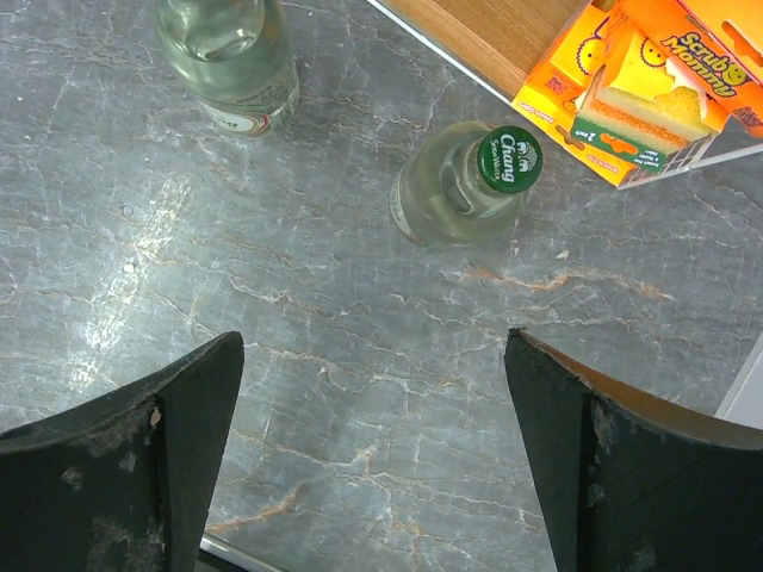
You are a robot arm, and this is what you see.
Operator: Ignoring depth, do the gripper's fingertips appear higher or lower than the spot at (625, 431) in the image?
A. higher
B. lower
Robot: A.
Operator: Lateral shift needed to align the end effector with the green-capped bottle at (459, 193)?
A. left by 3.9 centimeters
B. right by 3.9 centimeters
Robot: B.
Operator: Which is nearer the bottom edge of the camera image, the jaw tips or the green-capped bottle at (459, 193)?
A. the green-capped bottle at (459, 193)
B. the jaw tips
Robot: B.
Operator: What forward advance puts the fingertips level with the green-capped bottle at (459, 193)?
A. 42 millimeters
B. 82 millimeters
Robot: B.
